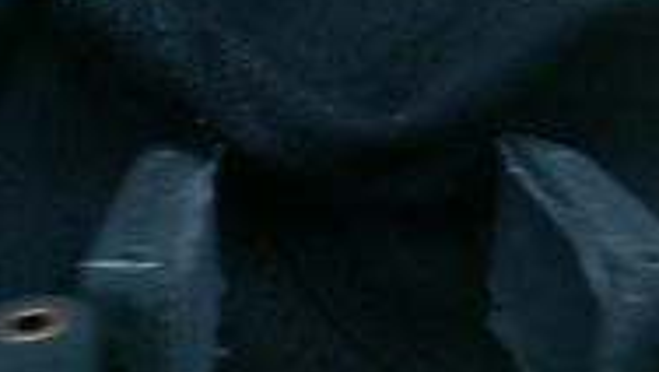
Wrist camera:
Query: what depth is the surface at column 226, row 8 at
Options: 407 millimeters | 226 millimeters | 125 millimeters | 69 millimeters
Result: 125 millimeters
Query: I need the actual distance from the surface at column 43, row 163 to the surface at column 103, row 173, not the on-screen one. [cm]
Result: 0.8 centimeters.
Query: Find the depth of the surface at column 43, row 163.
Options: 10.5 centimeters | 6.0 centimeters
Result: 10.5 centimeters
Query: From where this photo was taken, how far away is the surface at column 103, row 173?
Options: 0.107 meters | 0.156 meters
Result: 0.107 meters
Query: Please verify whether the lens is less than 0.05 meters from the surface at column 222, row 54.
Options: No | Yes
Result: No
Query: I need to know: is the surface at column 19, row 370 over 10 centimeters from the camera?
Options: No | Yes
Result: No
